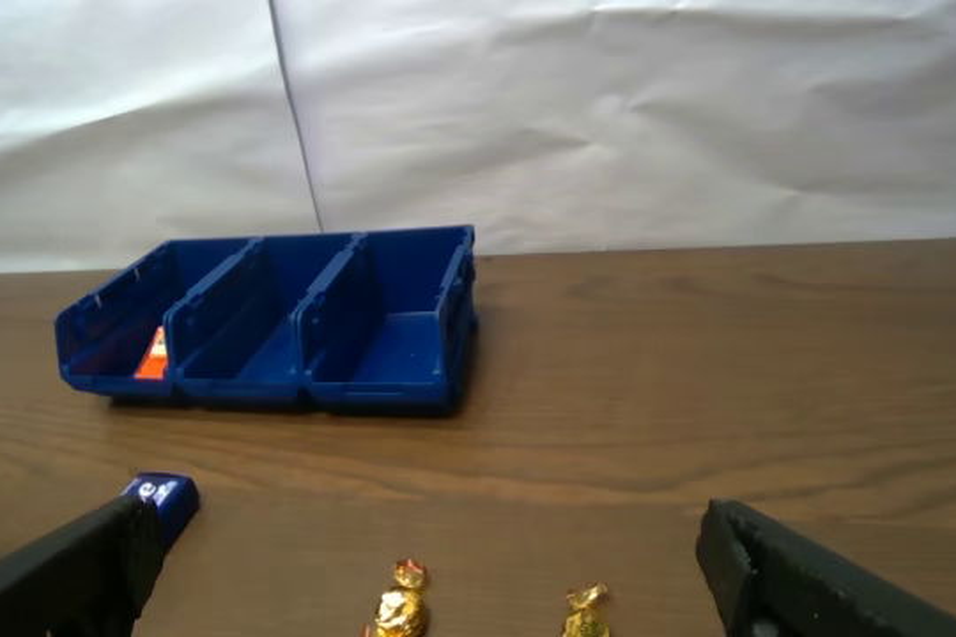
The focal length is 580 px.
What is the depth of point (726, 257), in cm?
54.1
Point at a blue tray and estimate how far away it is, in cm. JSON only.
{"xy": [326, 319], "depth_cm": 40.7}
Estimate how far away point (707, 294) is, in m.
0.488
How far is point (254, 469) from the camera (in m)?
0.372
